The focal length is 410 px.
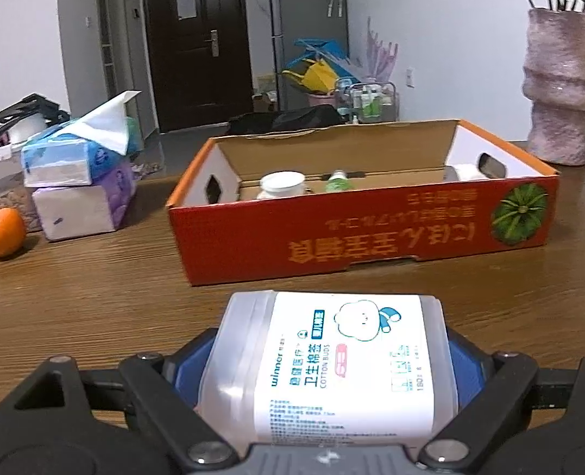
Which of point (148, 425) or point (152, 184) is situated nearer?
point (148, 425)

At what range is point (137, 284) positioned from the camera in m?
0.338

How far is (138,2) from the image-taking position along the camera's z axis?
3737mm

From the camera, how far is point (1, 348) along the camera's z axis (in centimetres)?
26.6

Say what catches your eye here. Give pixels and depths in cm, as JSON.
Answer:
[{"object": "carton", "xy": [365, 225], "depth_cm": 30.3}, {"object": "cotton-bud box", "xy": [332, 363], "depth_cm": 11.1}]

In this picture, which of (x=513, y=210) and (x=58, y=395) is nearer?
(x=58, y=395)

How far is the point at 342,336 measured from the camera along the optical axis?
0.119 meters

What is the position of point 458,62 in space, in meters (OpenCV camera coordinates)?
(0.585, -0.633, 1.275)

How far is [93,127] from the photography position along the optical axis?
1.458 ft

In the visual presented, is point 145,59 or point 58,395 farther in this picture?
point 145,59

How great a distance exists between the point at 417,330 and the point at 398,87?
202.7cm

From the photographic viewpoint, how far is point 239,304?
133mm

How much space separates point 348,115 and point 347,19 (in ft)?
3.788

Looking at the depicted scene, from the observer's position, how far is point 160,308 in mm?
303

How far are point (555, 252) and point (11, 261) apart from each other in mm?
582

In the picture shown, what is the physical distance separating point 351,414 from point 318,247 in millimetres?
215

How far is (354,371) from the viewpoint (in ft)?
0.355

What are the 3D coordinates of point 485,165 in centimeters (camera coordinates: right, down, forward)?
(21.6, -8.1, 41.7)
